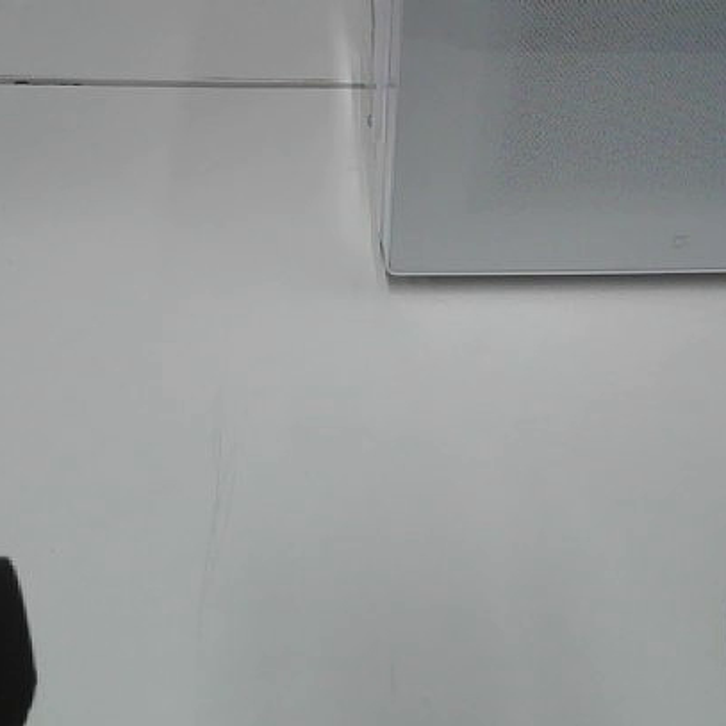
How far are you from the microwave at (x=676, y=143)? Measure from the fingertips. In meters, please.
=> about 0.430 m
